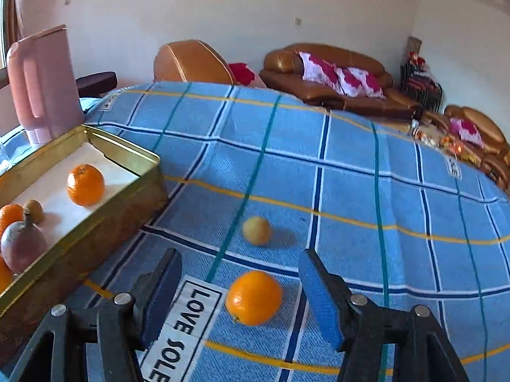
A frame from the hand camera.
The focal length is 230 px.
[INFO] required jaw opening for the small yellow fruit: 2.6 cm
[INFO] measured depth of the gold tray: 13.3 cm
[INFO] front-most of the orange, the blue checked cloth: the orange
